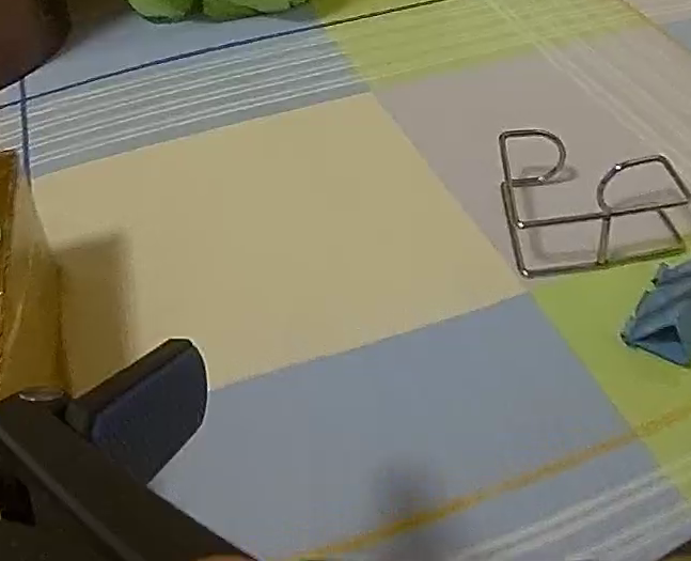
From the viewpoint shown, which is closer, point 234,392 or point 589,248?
point 234,392

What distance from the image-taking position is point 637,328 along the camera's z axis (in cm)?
26.6

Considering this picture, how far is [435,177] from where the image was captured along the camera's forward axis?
0.34m

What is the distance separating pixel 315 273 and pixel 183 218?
6.7 cm

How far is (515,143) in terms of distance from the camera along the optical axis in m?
0.35

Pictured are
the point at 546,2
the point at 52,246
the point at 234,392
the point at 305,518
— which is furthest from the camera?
the point at 546,2

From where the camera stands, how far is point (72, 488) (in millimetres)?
80

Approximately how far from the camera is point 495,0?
43.8 cm

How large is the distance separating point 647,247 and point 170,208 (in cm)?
19.8

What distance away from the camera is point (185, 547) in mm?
72

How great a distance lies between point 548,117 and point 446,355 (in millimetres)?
146

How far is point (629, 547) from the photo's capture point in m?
0.22

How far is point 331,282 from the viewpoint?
0.30 m

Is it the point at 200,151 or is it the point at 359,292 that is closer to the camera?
the point at 359,292

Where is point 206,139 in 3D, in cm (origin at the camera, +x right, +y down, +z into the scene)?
(-6.6, -6.4, 36.8)

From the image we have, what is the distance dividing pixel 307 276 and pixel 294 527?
10.4 centimetres

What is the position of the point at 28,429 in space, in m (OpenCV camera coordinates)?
(-0.039, 0.019, 0.092)

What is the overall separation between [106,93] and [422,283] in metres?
0.21

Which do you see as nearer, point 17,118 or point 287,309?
point 287,309

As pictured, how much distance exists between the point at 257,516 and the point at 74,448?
0.16 meters

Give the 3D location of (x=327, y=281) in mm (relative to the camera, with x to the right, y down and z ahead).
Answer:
(-7, 0, 302)

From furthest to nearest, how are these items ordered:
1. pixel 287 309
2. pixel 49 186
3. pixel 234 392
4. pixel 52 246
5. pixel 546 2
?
pixel 546 2
pixel 49 186
pixel 52 246
pixel 287 309
pixel 234 392

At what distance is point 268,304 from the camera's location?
0.30 meters
